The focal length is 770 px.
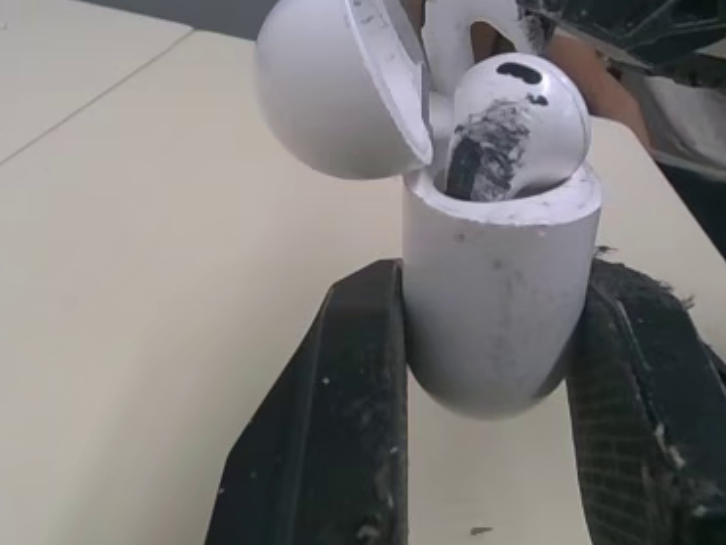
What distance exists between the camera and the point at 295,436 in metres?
0.067

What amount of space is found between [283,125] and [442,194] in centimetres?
1.9

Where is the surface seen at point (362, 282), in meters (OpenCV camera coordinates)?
(0.000, 0.001, 0.084)

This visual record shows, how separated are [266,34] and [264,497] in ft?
0.150

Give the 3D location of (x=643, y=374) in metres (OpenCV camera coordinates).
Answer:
(0.025, 0.009, 0.067)

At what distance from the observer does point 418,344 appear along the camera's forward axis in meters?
0.084

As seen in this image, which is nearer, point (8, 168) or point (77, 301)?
point (77, 301)

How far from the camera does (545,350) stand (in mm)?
79

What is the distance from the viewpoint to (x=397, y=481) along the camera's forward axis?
0.064 m

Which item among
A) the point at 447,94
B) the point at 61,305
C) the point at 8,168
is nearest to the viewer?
the point at 447,94

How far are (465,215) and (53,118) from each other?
1.394ft

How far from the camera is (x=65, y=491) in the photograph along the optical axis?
8.87 inches

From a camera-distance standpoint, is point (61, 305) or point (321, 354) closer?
point (321, 354)

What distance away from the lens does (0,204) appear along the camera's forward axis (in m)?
0.353

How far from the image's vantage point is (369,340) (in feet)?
0.242

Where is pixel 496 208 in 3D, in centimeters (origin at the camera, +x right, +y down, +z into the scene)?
(1.3, -0.6, 7.3)

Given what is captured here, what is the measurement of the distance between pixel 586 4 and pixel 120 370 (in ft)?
0.720

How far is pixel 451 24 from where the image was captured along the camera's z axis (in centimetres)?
9.2

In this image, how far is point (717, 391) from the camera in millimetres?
66

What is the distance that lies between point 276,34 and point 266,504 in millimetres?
45

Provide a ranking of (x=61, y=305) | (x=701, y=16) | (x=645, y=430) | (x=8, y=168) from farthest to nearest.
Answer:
1. (x=8, y=168)
2. (x=61, y=305)
3. (x=701, y=16)
4. (x=645, y=430)

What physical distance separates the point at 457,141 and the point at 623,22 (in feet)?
0.135

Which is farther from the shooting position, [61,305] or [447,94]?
[61,305]
